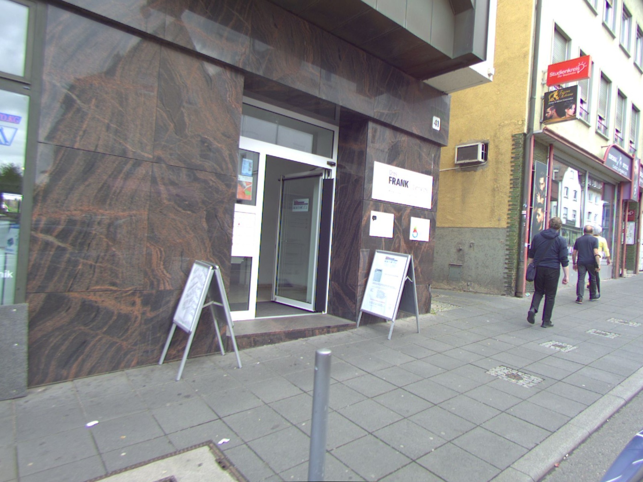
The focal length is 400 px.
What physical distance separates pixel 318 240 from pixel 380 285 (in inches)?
49.3

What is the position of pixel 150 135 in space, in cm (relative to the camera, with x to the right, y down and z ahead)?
(-163, -97, 385)

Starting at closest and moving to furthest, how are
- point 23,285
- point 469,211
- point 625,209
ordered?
point 23,285 < point 469,211 < point 625,209

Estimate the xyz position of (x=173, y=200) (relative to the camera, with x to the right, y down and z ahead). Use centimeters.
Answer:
(-149, -39, 405)

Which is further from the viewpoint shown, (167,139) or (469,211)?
(469,211)

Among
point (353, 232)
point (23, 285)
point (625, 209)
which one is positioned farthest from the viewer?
point (625, 209)

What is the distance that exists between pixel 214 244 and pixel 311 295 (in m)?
2.50

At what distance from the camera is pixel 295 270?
9.07 m

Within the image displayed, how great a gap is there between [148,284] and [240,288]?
439 centimetres

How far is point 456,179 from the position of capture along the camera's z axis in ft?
32.8

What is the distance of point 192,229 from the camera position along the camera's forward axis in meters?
4.14

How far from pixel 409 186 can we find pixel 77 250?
4.61m

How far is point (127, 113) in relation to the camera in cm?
372

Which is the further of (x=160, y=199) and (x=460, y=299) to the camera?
(x=460, y=299)

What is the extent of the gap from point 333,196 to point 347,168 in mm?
464

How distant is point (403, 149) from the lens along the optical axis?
623 cm

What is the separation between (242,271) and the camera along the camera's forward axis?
9006mm

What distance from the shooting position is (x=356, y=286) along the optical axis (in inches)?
226

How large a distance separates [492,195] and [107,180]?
8.19 metres

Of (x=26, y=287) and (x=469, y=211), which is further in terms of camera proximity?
(x=469, y=211)

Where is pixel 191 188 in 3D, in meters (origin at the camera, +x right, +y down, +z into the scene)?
(-1.34, -0.52, 4.14)

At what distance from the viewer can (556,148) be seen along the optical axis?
32.4ft

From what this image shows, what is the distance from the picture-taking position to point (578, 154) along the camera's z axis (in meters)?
10.5
